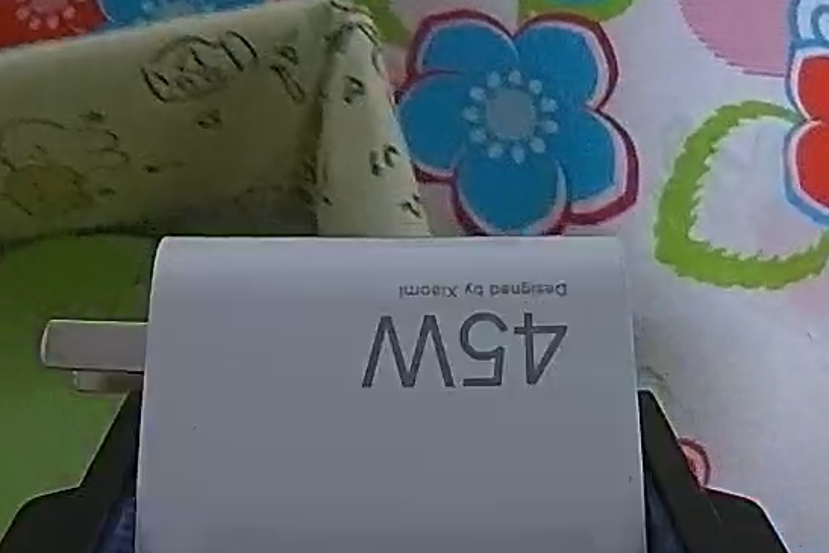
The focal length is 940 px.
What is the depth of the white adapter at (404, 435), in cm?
10.4
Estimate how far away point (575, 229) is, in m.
0.276
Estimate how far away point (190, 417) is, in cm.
9.9
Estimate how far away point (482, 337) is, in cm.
10.2
